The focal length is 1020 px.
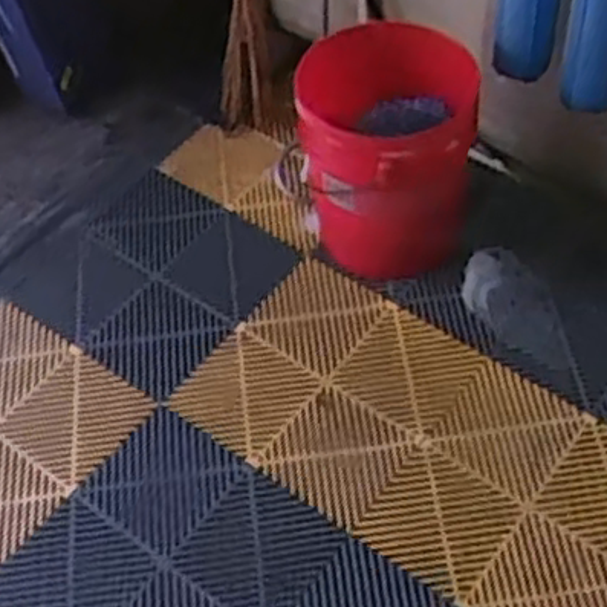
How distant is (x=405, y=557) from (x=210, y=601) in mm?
296

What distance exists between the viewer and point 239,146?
205.9 centimetres

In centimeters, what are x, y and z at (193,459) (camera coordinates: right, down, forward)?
(-17.6, 25.0, 166.4)

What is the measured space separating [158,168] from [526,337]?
81.3 cm

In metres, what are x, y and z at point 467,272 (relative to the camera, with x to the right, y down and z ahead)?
(0.297, -0.056, 1.839)

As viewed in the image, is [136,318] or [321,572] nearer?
[321,572]

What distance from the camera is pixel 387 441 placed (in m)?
1.671

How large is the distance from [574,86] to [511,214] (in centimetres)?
25.6

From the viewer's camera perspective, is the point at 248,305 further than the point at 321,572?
Yes

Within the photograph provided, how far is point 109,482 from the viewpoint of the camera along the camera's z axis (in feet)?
5.364

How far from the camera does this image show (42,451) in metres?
1.694

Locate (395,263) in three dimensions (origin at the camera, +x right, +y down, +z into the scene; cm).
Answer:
(17.0, -7.4, 188.6)

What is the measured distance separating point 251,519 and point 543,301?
0.660 m

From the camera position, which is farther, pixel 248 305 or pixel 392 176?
pixel 248 305

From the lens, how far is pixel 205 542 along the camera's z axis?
5.195 feet

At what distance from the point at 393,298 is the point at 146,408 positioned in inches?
18.53

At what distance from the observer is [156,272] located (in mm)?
1906

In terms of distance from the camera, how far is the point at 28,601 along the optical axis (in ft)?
5.028

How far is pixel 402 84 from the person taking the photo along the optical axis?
1683mm

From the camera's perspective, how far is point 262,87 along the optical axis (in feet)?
6.437

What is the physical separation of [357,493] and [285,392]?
0.736ft
